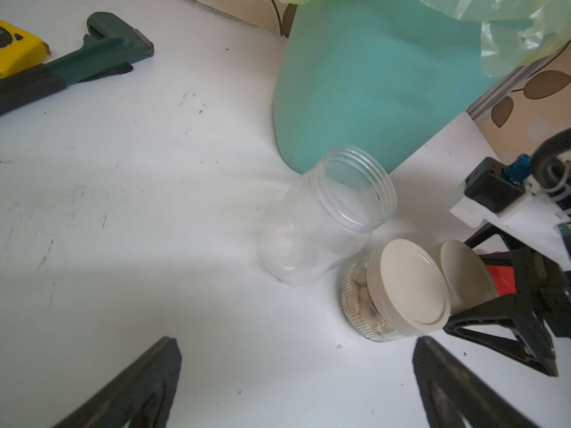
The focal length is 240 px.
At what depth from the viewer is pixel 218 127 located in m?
0.308

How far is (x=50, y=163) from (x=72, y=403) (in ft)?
0.584

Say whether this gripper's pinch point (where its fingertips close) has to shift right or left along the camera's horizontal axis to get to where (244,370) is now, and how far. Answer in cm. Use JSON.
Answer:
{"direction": "left", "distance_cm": 3.7}

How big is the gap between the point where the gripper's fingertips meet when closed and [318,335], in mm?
148

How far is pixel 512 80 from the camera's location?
667 millimetres

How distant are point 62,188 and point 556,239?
429 millimetres

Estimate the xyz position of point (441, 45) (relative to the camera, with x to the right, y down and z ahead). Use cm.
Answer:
(12.0, -12.1, 17.6)

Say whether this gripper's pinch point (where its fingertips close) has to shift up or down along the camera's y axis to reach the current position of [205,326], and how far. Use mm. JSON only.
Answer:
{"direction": "down", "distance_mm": 36}

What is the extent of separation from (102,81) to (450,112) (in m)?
0.382

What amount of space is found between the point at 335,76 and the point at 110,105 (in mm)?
241

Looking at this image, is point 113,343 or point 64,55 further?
point 64,55

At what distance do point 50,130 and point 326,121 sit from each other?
0.857 ft

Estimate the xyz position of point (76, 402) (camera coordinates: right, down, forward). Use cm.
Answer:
(-13.0, 11.0, 15.6)

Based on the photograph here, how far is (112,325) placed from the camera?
0.179 meters

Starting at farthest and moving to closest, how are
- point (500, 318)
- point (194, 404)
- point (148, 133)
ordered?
point (148, 133) → point (500, 318) → point (194, 404)

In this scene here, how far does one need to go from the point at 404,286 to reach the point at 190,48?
0.415 meters

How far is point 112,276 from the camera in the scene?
193 mm

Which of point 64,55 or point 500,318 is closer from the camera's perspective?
point 500,318

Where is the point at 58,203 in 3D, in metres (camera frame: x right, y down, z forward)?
(-0.185, -0.008, 0.205)

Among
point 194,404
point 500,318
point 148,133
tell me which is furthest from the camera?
point 148,133

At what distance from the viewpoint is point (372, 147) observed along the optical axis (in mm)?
274

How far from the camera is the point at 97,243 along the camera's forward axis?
0.659 feet

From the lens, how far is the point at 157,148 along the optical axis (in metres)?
0.263

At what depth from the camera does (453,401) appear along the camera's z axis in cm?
6.9

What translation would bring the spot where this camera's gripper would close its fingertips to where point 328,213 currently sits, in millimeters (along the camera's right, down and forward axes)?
(24, -51, 63)

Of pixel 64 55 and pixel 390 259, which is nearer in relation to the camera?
pixel 390 259

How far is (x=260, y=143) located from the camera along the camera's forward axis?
12.69 inches
